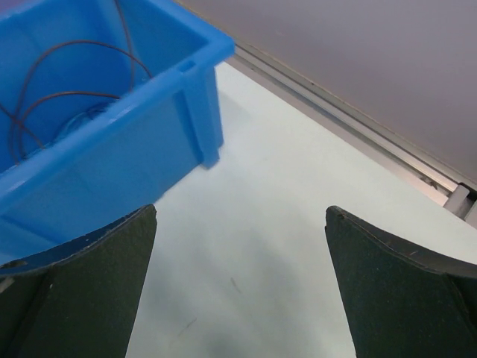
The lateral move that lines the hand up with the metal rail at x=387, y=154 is 14.2 centimeters to the right.
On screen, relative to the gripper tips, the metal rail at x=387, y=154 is higher.
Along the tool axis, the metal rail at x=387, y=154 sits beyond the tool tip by 11.5 centimeters.
